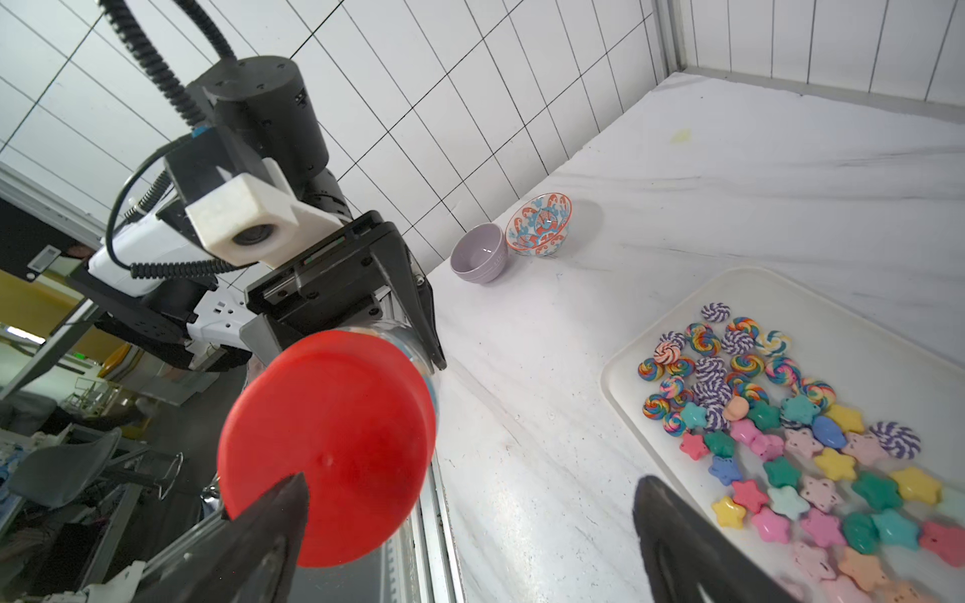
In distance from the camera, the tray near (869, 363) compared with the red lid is farther.
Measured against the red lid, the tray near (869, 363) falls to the right in the image.
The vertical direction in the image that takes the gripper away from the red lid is down.
